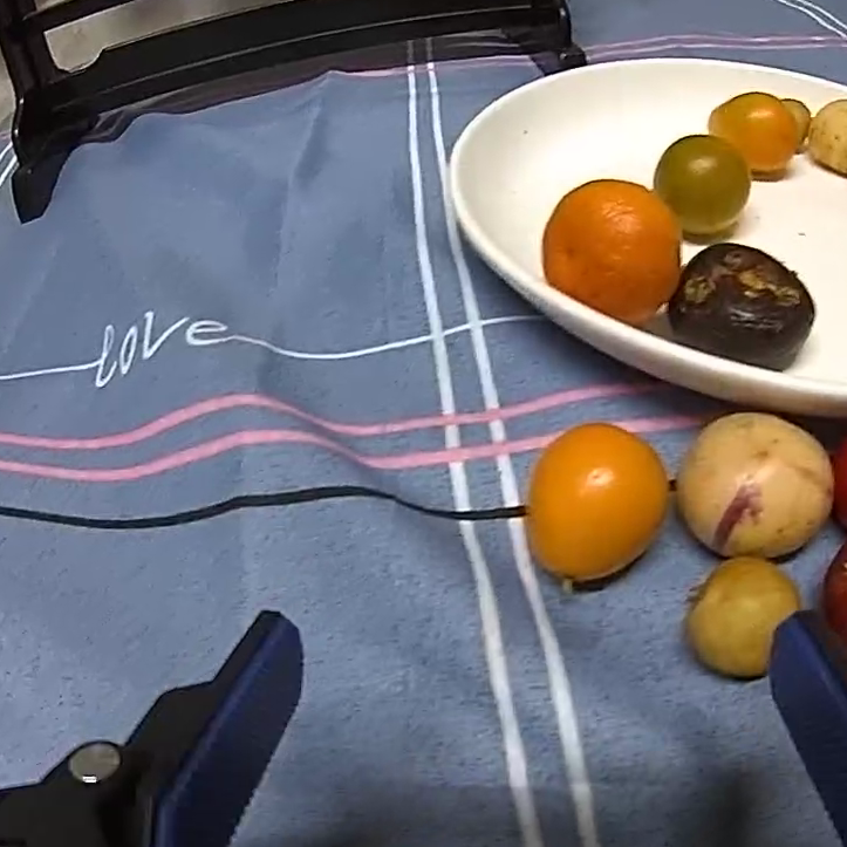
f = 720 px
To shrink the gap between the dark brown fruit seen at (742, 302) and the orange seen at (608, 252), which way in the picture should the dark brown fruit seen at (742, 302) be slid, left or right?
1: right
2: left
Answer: 2
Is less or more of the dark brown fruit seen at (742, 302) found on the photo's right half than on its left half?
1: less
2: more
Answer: 2
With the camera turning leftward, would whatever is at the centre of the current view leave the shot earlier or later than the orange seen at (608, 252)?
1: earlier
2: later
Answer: 2
